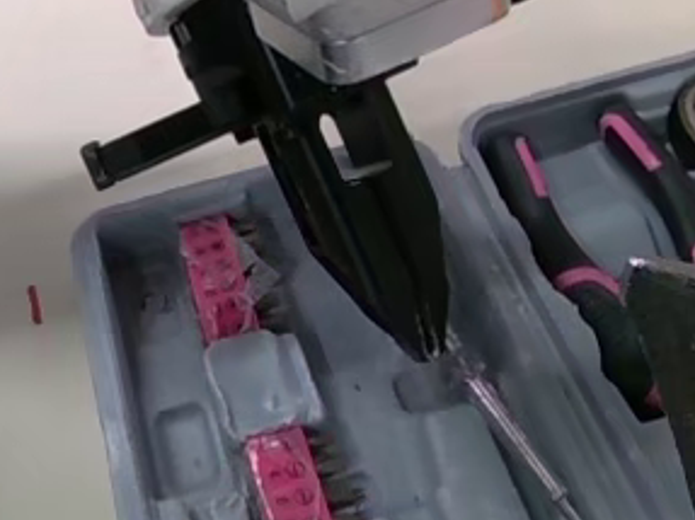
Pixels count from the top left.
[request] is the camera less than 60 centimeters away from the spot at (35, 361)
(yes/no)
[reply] Yes.
